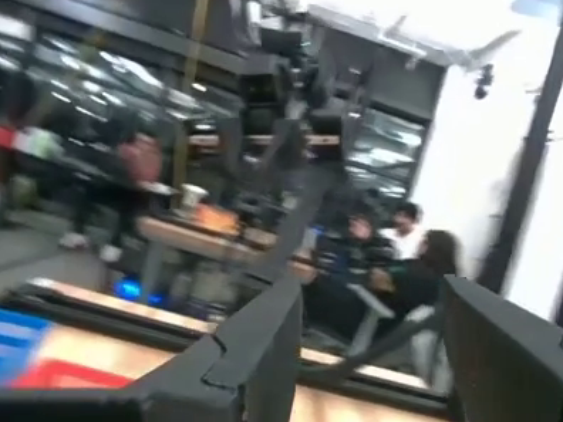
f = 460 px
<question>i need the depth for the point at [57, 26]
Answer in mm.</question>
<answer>4260 millimeters</answer>
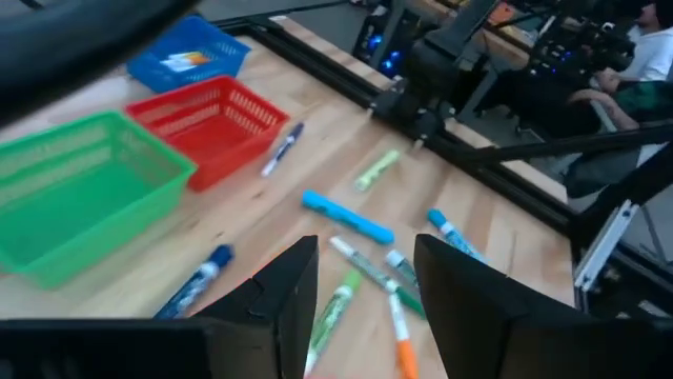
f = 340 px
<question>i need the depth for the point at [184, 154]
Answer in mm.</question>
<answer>402 millimeters</answer>
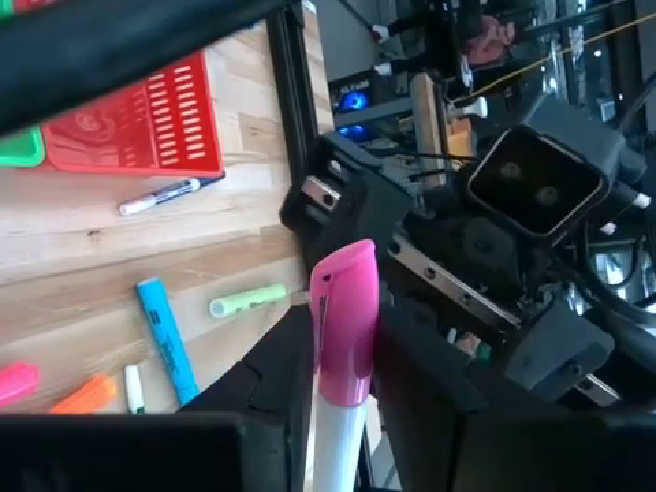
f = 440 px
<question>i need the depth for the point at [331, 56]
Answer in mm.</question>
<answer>3010 millimeters</answer>
